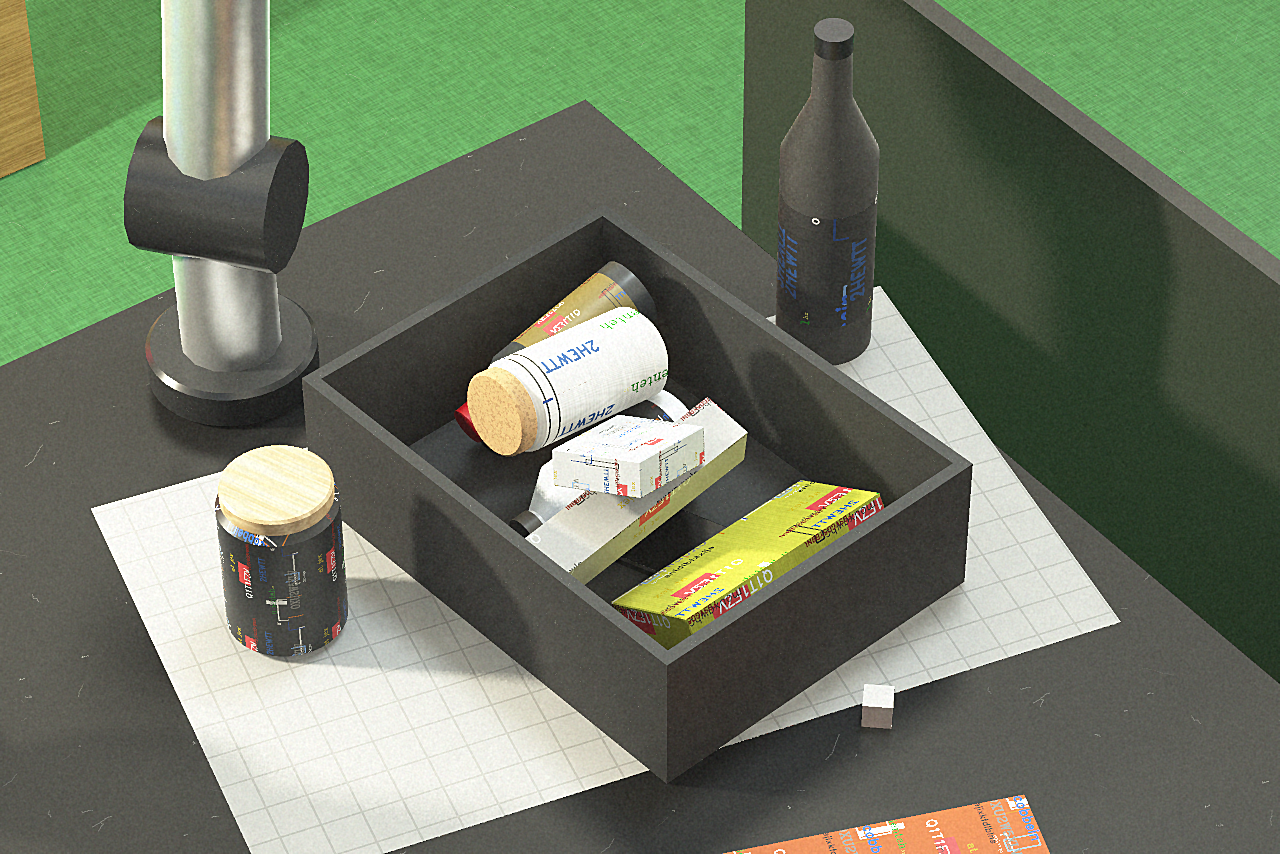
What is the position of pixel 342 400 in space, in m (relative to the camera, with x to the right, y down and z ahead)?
(-0.219, -0.020, 2.961)

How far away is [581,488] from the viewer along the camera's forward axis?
9.474 ft

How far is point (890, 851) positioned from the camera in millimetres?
2763

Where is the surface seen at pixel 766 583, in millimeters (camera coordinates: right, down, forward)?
(91, 112, 2885)

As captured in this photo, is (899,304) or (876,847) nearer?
(876,847)

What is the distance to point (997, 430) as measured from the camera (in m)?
3.44

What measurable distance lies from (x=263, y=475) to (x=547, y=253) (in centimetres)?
33.8

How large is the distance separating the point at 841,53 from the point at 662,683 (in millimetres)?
519

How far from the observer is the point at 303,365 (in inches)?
122.88

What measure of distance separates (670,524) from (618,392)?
0.12 metres

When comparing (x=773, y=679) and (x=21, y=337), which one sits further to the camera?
(x=21, y=337)

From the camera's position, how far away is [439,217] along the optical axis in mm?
3305

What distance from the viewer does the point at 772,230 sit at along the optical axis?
11.884 feet

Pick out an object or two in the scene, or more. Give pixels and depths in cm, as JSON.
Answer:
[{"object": "block", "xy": [877, 706], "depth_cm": 286.7}]

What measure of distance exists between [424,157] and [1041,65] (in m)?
0.70

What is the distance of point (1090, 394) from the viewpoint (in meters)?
3.30

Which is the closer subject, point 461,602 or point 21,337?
point 461,602

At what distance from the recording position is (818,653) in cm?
289.5
